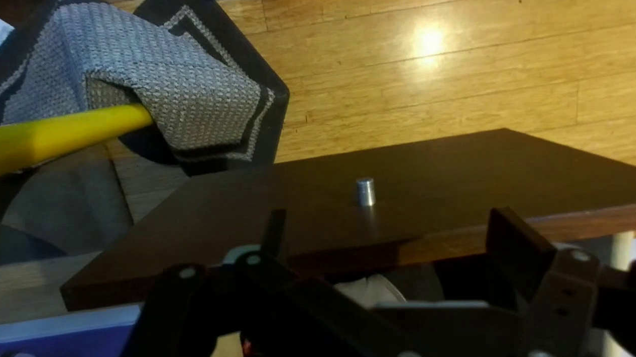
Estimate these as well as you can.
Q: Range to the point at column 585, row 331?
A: ~7.9 cm
